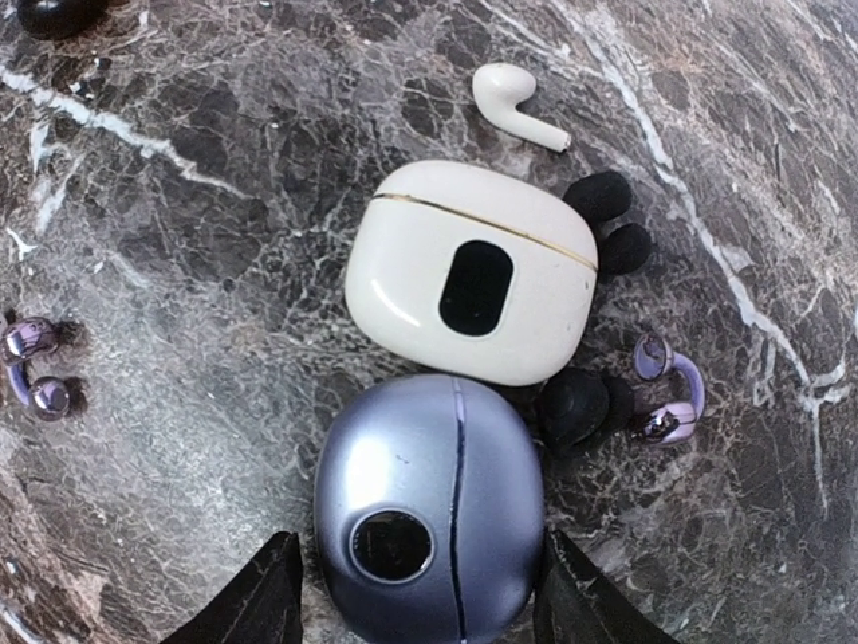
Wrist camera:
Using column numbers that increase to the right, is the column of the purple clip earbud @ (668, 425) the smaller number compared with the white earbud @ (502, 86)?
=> No
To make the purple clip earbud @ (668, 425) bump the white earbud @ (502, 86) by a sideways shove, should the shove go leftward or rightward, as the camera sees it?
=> Leftward
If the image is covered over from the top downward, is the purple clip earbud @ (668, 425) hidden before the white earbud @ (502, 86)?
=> No
